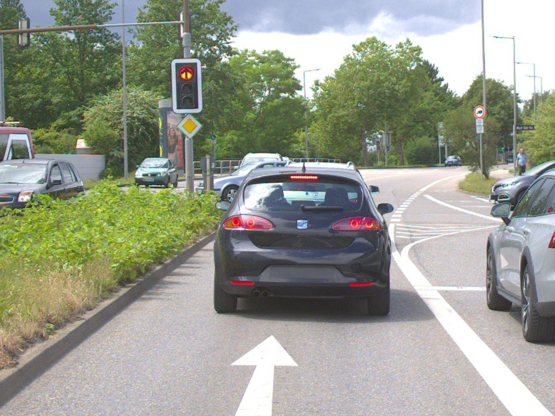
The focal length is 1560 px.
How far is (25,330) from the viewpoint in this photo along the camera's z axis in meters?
11.8

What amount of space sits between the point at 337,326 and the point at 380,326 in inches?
16.7

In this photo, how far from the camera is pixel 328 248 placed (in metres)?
14.5

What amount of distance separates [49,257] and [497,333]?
4693 mm

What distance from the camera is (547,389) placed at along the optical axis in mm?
10744

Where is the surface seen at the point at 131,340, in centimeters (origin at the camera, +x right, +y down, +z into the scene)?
(-125, 113, 1344)

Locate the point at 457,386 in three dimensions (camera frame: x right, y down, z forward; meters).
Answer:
(1.25, 1.24, 10.86)

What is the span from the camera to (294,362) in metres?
12.1

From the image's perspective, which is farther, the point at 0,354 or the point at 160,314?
the point at 160,314

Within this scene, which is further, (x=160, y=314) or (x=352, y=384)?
(x=160, y=314)

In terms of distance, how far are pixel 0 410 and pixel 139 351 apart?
353 cm

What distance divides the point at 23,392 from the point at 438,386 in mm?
2872

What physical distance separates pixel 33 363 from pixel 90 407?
1.17 m

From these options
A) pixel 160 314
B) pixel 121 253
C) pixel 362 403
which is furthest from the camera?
pixel 121 253

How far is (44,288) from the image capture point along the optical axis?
14274mm

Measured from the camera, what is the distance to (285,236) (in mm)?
14687

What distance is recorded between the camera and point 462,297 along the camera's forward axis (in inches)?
709

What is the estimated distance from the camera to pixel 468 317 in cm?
1566

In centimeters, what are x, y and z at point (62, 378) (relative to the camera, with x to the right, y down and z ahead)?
(-150, 118, 1098)

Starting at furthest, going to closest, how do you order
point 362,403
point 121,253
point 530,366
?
point 121,253, point 530,366, point 362,403

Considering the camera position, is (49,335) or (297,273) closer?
(49,335)

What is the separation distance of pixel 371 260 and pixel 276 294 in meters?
0.96

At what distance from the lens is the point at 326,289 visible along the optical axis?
14401 millimetres
